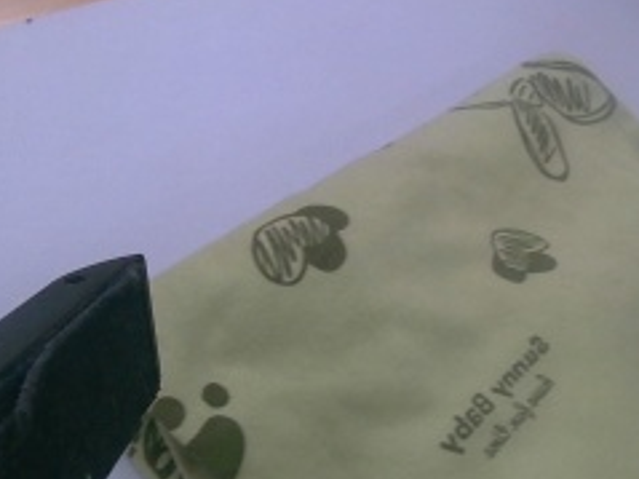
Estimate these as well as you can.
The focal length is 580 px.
What's the depth of the cloth near (509, 386) in this frame? No need to be exact. Tell me briefly.

168 millimetres from the camera.

how far away is the cloth near (509, 386) from the spot at (573, 260)
No need to be exact. Tell me briefly.

approx 73 millimetres

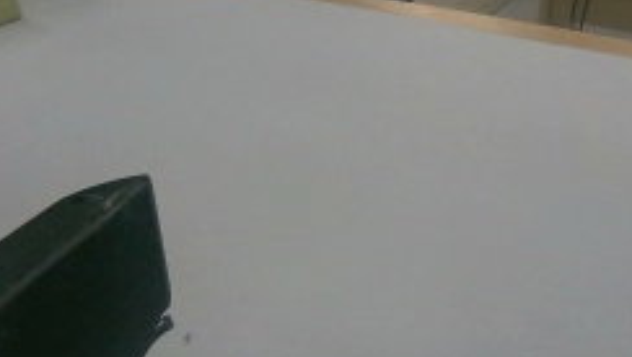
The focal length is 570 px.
What's the depth of the spot at (161, 65) in this frame? No need to be exact. Tell me briefly.

445 millimetres from the camera.

how far away is the spot at (125, 97) from the spot at (273, 133)
No need to be exact. Tell me briefly.

approx 117 millimetres

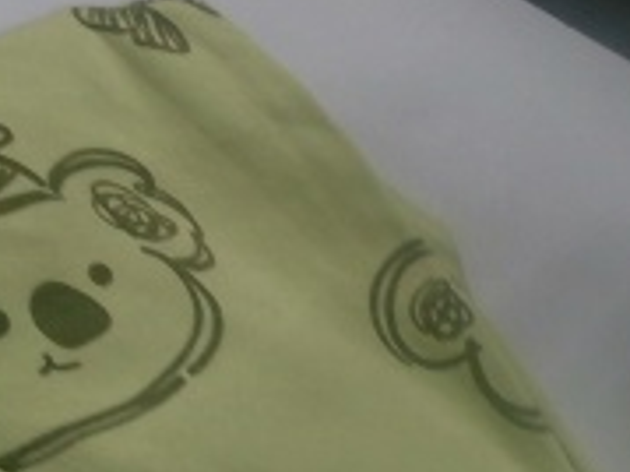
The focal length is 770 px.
What's the depth of the spot at (607, 378) in this frame? No need to be exact. Tell me briefly.

243 millimetres from the camera.

how far away is the cloth near (219, 396) from the spot at (593, 61)
No need to be exact. Tell me briefly.

approx 349 millimetres

